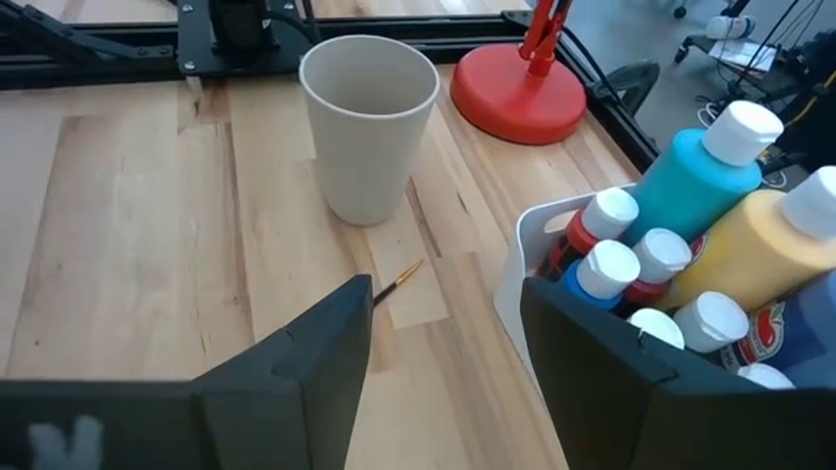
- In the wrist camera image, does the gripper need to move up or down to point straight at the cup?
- up
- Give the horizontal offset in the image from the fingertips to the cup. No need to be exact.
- left by 37 mm
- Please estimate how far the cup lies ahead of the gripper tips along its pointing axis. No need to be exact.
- roughly 156 mm
